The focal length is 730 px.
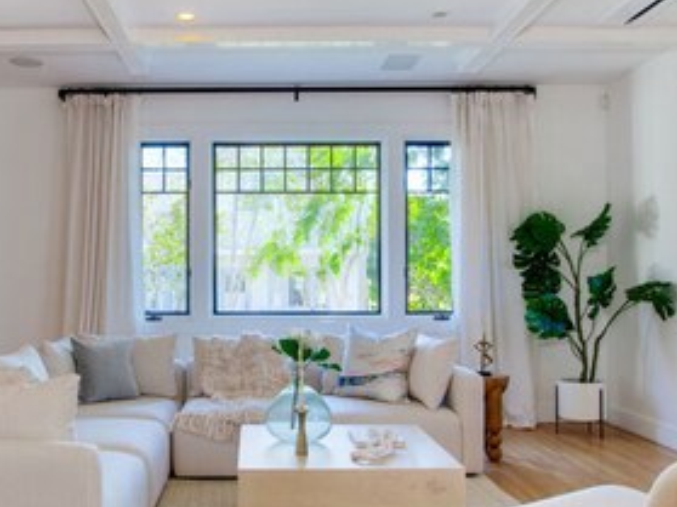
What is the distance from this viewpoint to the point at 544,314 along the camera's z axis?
557 cm

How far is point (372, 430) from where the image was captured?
3550mm

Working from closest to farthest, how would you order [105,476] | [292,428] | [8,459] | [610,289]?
[8,459]
[105,476]
[292,428]
[610,289]

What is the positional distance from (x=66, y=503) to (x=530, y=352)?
4.46 metres

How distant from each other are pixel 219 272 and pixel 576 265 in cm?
290

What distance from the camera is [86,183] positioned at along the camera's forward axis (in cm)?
571

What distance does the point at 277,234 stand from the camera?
6.08 m

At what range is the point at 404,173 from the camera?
613cm

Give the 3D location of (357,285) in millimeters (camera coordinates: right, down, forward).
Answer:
(146, 271, 6076)

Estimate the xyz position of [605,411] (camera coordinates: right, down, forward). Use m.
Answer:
(2.12, 1.27, 5.94)

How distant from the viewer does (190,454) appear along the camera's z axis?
411 centimetres

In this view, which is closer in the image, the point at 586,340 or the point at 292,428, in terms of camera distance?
the point at 292,428

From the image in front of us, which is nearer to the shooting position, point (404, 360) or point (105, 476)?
point (105, 476)

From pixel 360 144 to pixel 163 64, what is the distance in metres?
1.73

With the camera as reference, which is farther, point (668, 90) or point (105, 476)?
point (668, 90)

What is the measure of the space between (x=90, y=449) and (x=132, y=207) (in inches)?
142

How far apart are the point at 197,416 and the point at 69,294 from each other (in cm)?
206

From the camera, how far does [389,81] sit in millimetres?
5954

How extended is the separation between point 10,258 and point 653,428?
5128 mm

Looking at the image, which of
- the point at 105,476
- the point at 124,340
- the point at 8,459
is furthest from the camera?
the point at 124,340

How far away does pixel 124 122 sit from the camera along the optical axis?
5.79 meters

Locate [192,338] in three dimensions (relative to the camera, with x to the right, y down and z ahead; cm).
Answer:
(-110, 64, 536)

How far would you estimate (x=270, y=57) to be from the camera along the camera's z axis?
5182 mm
